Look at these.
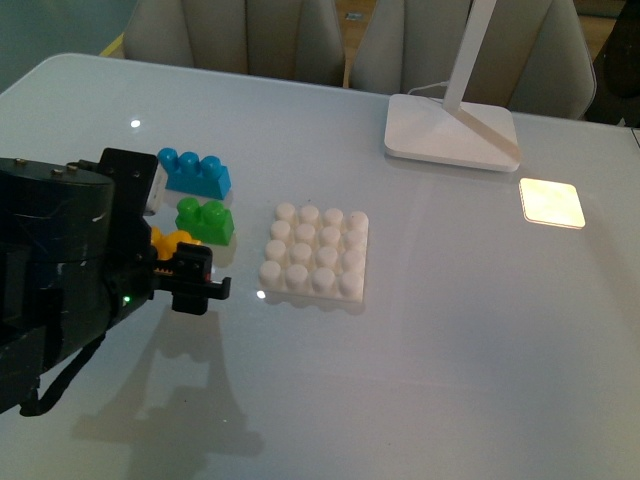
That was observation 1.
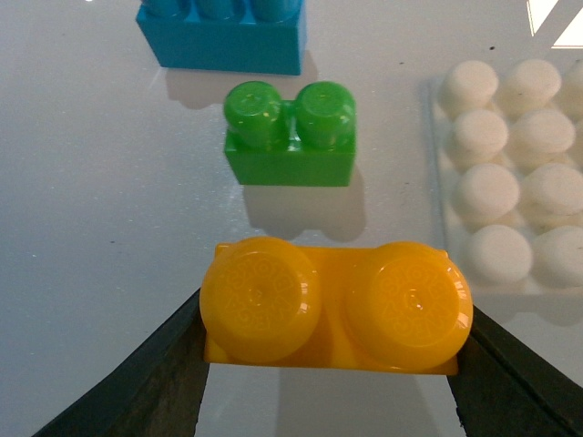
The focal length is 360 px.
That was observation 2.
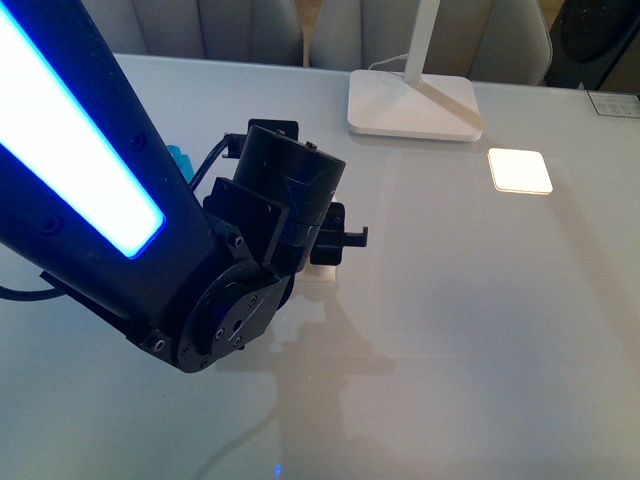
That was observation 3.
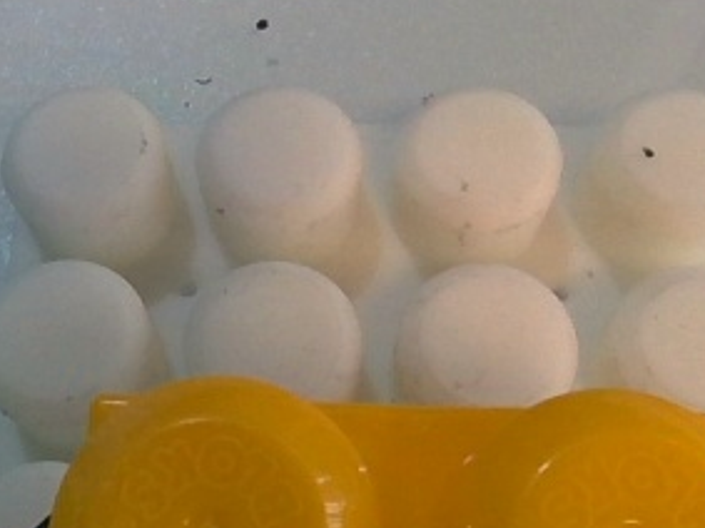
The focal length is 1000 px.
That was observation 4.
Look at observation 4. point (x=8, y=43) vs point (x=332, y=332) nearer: Point (x=332, y=332)
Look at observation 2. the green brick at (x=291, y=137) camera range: 6.7 inches
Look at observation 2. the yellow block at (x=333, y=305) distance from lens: 3.3 inches
